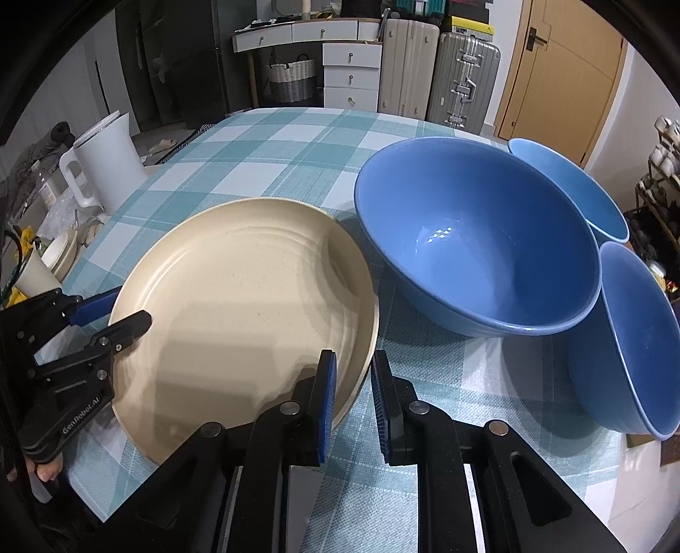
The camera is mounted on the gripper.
The surface at (148, 175): how much farther than the surface at (440, 379)? Answer in cm. Return JSON.
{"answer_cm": 28.5}

Answer this for the image: the surface at (202, 299) closer to the camera than the surface at (542, 139)? Return JSON.
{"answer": true}

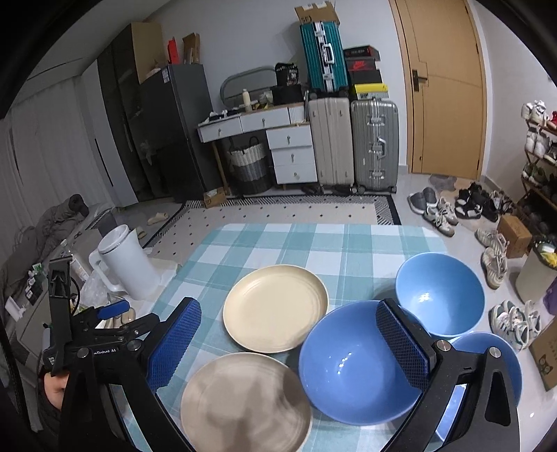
The surface at (205, 101): how much farther than the surface at (443, 190)? Answer in cm. Return JSON.
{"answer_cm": 26.2}

Answer this for the image: the surface at (363, 150) closer to the camera than the surface at (117, 266)? Return JSON.
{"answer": false}

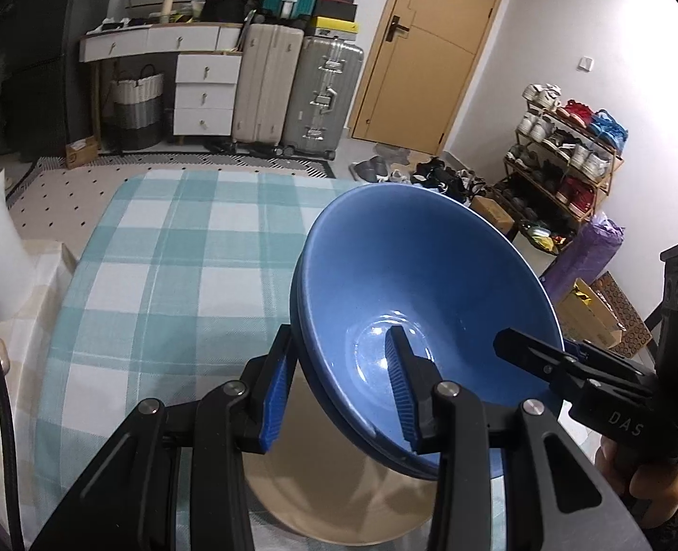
Answer this for the image: the surface at (324, 500) closer to the camera than the surface at (359, 49)? Return JSON.
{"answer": true}

